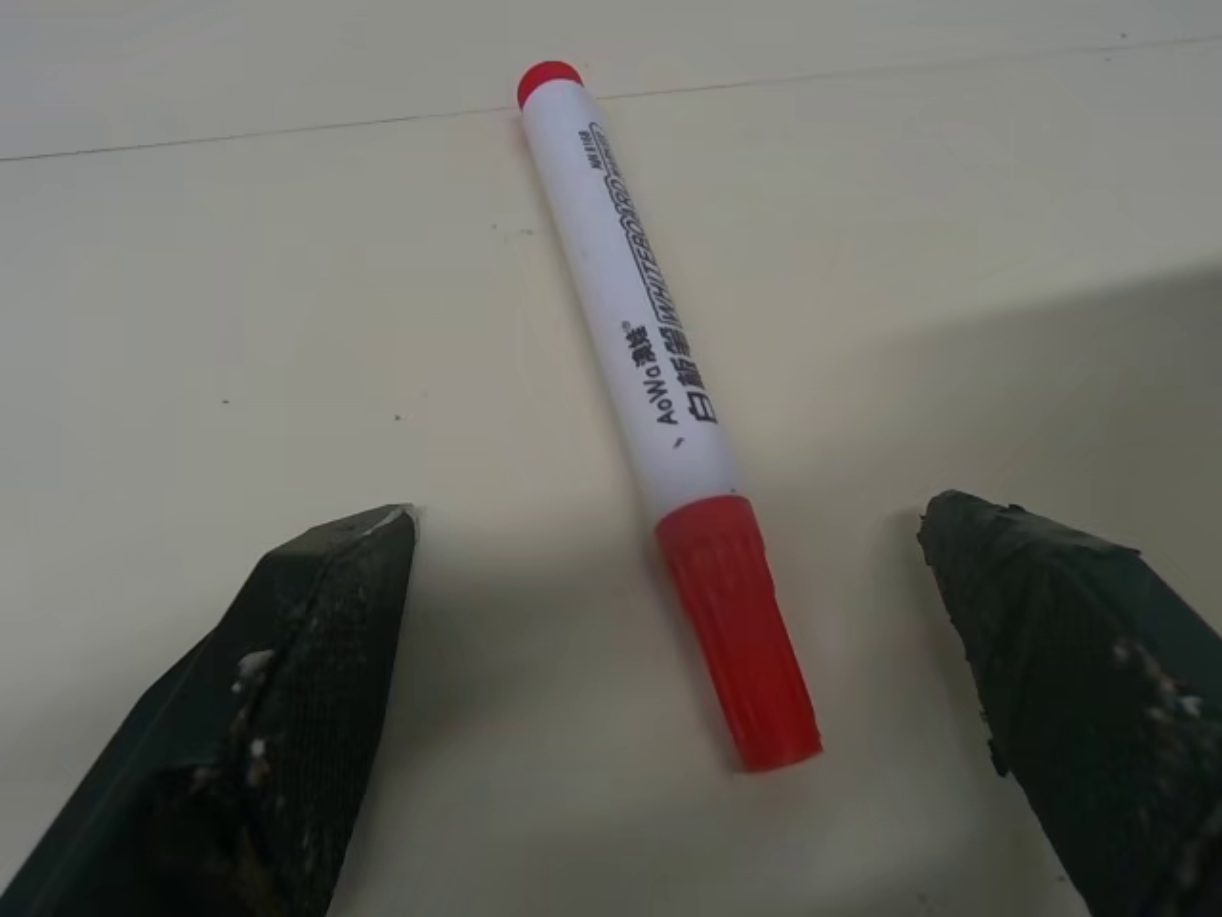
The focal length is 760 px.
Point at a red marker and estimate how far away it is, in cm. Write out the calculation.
Position in the image: (661, 392)
Edges: (622, 428), (709, 400)
Size in pixels = sqrt((709 - 622)^2 + (428 - 400)^2) = 91 px
Actual size ≈ 1.3 cm
Depth = focal length * actual size / size in pixels = 760 * 1.3 / 91 = 10.9 cm
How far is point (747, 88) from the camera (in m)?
0.16
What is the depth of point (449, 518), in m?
0.10
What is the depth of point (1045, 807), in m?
0.07
